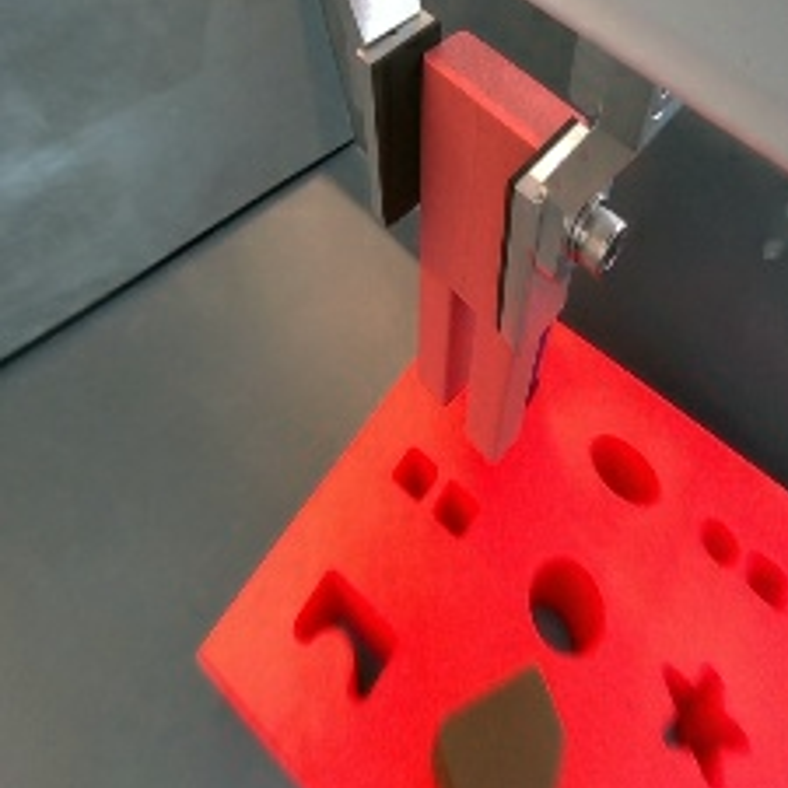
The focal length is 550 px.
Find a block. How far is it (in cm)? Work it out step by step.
Position in the image: (506, 747)
Edges: (439, 737), (562, 737)
Size in pixels = 562 - 439 = 123 px
True size ≈ 4.2 cm
Depth = focal length · true size / size in pixels = 550 · 4.2 / 123 = 18.8 cm
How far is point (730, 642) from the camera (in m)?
0.254
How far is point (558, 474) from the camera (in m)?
0.289
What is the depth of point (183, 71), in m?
0.407
